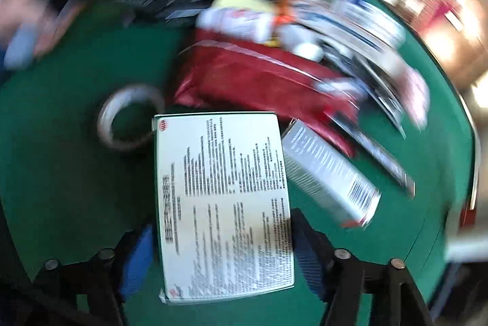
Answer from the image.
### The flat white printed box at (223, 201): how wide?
2.7 inches

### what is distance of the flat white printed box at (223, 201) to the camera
4.1 inches

